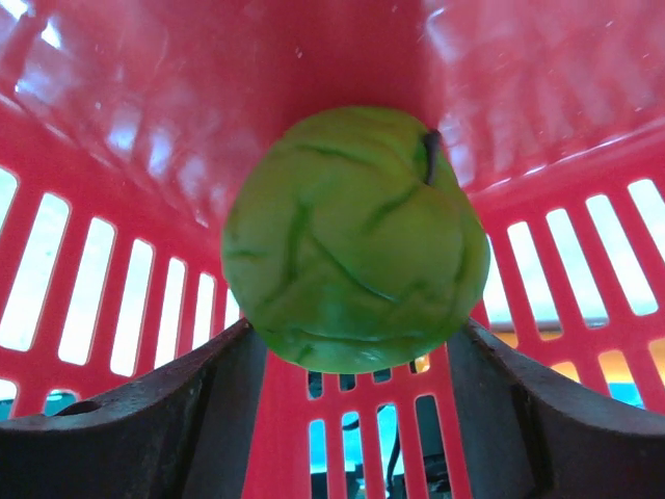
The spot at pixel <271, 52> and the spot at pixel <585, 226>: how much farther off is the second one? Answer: approx. 2.9 cm
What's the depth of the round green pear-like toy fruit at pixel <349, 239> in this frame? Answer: approx. 9.8 cm
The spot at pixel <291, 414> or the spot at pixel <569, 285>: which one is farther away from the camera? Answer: the spot at pixel <291, 414>
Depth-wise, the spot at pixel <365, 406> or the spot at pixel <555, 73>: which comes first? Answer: the spot at pixel <555, 73>
